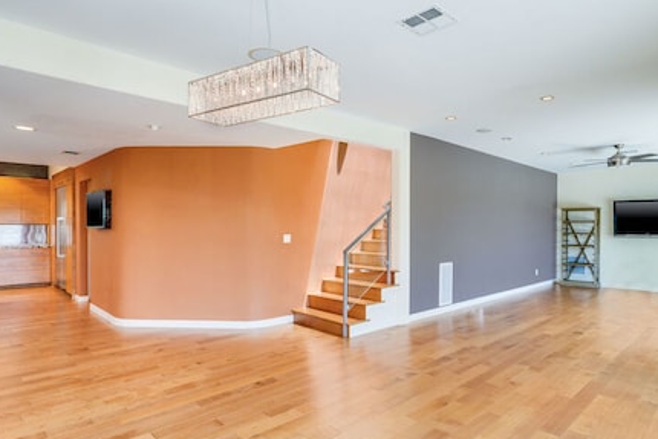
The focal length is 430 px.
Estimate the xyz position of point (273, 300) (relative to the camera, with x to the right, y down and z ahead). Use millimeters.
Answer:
(-761, 1132, 6036)

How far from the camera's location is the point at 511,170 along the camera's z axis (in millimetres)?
8516

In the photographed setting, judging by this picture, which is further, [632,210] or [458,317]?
[632,210]

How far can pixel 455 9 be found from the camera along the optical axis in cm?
269

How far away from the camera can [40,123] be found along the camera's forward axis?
15.8 feet

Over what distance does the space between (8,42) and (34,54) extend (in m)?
0.15

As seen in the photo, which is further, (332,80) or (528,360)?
(528,360)

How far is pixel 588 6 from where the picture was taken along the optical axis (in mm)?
2636

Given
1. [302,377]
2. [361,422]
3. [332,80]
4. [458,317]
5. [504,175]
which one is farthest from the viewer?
[504,175]

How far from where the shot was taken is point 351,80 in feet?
13.2

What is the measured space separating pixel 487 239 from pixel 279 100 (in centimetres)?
607

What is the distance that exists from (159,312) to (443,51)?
4.82 metres

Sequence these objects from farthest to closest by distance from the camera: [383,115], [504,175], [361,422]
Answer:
[504,175] > [383,115] > [361,422]

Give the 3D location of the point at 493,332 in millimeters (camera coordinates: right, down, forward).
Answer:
(2139, 1469, 5486)

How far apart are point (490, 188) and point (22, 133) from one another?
7.18 meters

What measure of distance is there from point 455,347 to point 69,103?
452cm

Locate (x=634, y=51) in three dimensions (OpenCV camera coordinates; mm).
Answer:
(2371, -1302, 3269)

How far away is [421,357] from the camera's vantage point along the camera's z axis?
4.51m

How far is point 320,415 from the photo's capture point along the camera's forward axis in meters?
3.17

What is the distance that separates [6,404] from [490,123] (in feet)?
18.8

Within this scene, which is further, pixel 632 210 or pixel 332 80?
pixel 632 210

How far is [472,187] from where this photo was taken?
24.2ft

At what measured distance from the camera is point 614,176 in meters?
9.26
